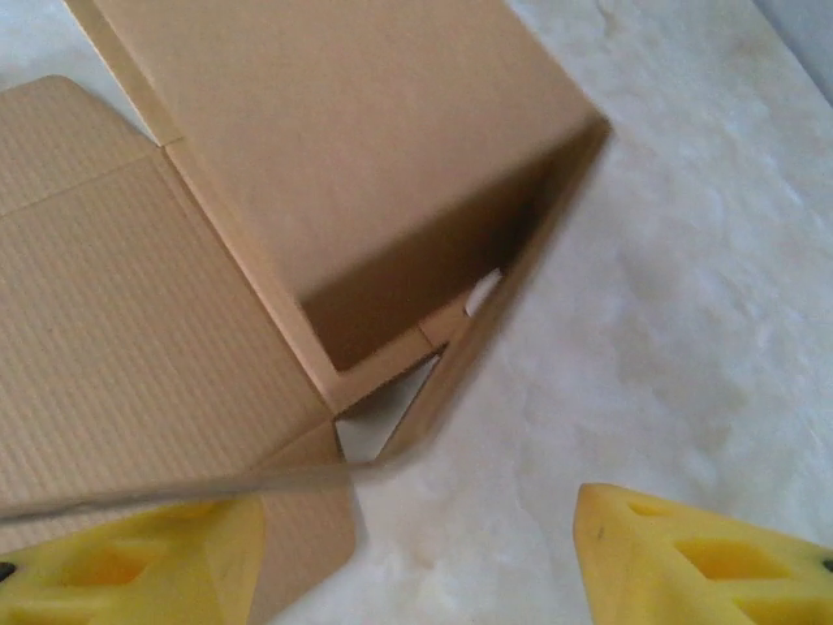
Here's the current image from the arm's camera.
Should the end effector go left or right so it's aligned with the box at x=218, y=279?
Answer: I'm going with left.
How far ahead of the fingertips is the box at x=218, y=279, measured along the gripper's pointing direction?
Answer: The box at x=218, y=279 is 13.0 centimetres ahead.
